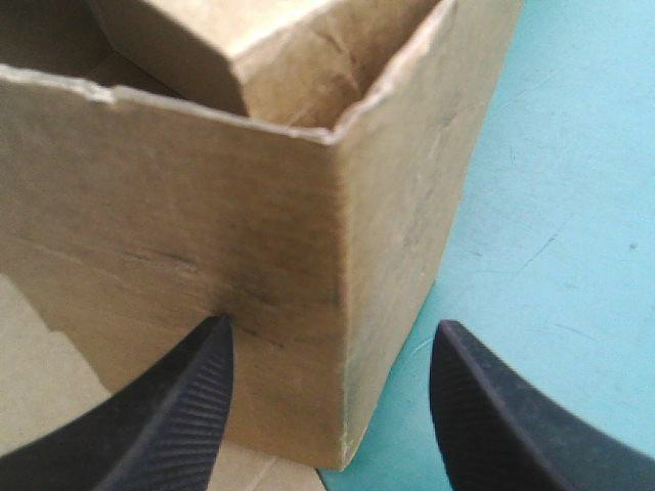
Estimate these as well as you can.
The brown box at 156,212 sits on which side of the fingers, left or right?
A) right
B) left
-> B) left
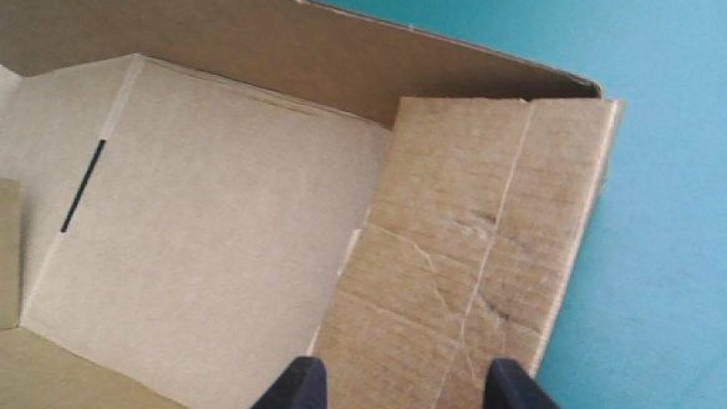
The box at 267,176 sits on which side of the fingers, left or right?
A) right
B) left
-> B) left
